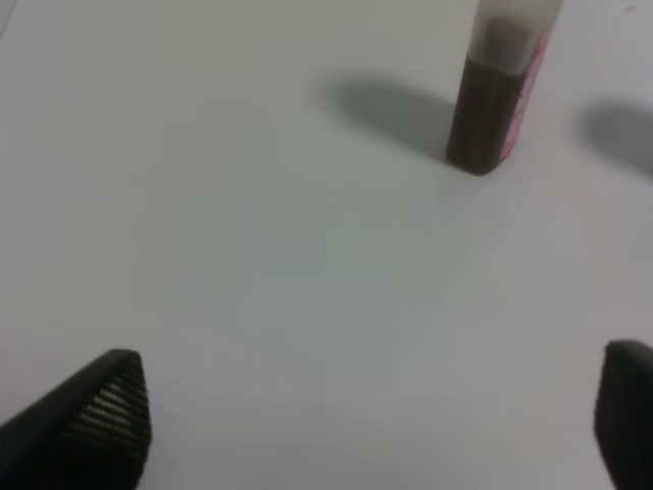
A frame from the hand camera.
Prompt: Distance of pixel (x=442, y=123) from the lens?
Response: 37.9 cm

